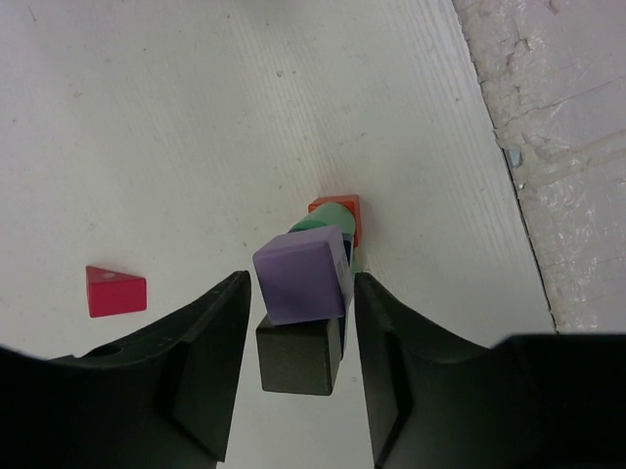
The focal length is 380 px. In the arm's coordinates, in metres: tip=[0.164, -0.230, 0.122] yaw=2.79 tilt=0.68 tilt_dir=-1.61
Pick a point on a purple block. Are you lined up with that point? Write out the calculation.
Purple block: pixel (303, 271)
Where the gripper would land, going straight down: (298, 300)
Offset right in the picture ≈ 0.004 m
Offset up in the picture ≈ 0.014 m
Picture right, in the arm's axes = (cos(yaw), sin(yaw)) = (cos(2.79), sin(2.79)) = (-0.939, 0.344)
Picture up, in the arm's axes = (-sin(yaw), cos(yaw)) = (-0.344, -0.939)
Move = offset right × picture right + offset up × picture up = 0.004 × (-0.939, 0.344) + 0.014 × (-0.344, -0.939) = (-0.009, -0.012) m
New position = tip + move = (0.164, -0.230) + (-0.009, -0.012) = (0.155, -0.242) m
Distance to move = √((-0.009)² + (-0.012)²) = 0.015 m
Lined up (within 0.02 m)? 0.015 < 0.02, so yes
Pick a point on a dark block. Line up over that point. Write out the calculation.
Dark block: pixel (298, 354)
Where the gripper would land, going straight down: (298, 300)
Offset right in the picture ≈ 0.002 m
Offset up in the picture ≈ -0.018 m
Picture right, in the arm's axes = (cos(yaw), sin(yaw)) = (cos(2.79), sin(2.79)) = (-0.939, 0.344)
Picture up, in the arm's axes = (-sin(yaw), cos(yaw)) = (-0.344, -0.939)
Move = offset right × picture right + offset up × picture up = 0.002 × (-0.939, 0.344) + (-0.018) × (-0.344, -0.939) = (0.004, 0.018) m
New position = tip + move = (0.164, -0.230) + (0.004, 0.018) = (0.168, -0.212) m
Distance to move = √(0.004² + 0.018²) = 0.018 m
Already lined up (within 0.02 m)? 0.018 < 0.02, so yes
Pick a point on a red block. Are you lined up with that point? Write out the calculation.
Red block: pixel (113, 292)
Where the gripper would land, going straight down: (298, 300)
Offset right in the picture ≈ -0.183 m
Offset up in the picture ≈ -0.050 m (measured parallel to the ground, though from here the point appears above the landing spot)
Picture right, in the arm's axes = (cos(yaw), sin(yaw)) = (cos(2.79), sin(2.79)) = (-0.939, 0.344)
Picture up, in the arm's axes = (-sin(yaw), cos(yaw)) = (-0.344, -0.939)
Move = offset right × picture right + offset up × picture up = -0.183 × (-0.939, 0.344) + (-0.050) × (-0.344, -0.939) = (0.189, -0.016) m
New position = tip + move = (0.164, -0.230) + (0.189, -0.016) = (0.353, -0.246) m
Distance to move = √(0.189² + (-0.016)²) = 0.190 m
Lined up (within 0.02 m)? 0.190 ≥ 0.02, so no
